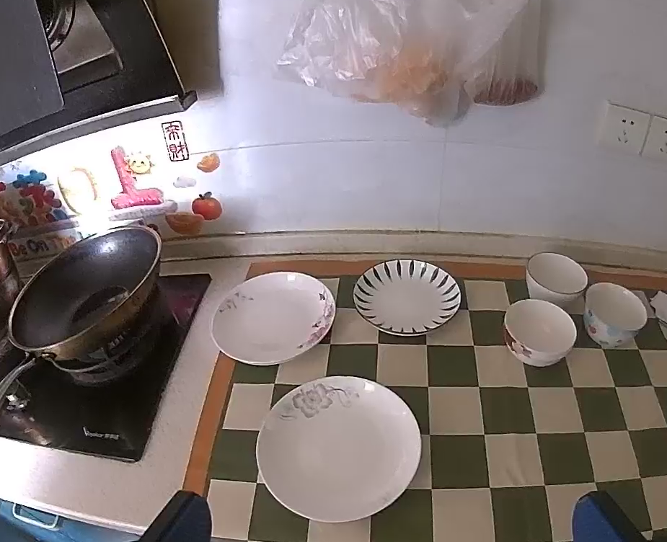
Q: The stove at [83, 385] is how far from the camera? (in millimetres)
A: Roughly 668 millimetres
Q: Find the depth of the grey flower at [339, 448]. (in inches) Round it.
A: Roughly 21 inches
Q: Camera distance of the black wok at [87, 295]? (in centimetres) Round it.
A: Roughly 76 centimetres
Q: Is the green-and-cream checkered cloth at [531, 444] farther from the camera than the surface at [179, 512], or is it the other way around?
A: The green-and-cream checkered cloth at [531, 444]
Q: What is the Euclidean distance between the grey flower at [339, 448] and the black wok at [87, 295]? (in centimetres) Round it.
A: Roughly 57 centimetres
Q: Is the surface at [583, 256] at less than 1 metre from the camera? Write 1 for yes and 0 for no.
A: 1
